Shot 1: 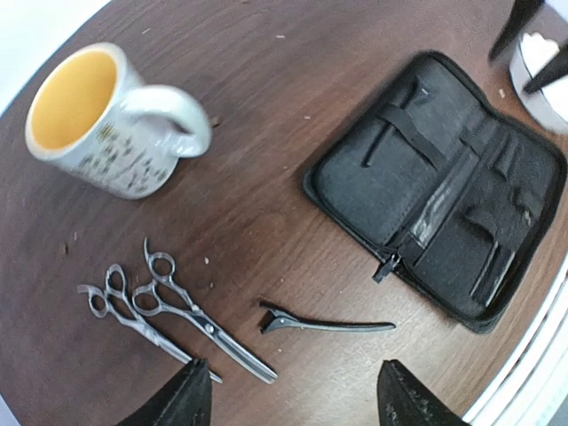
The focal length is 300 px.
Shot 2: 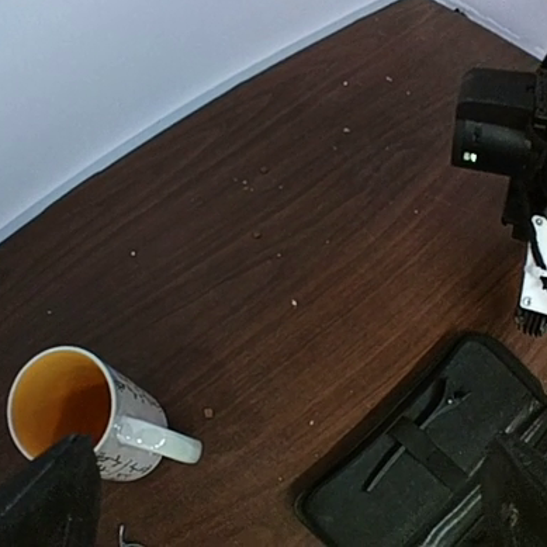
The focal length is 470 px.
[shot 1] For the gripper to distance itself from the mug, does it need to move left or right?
right

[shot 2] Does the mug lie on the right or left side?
left

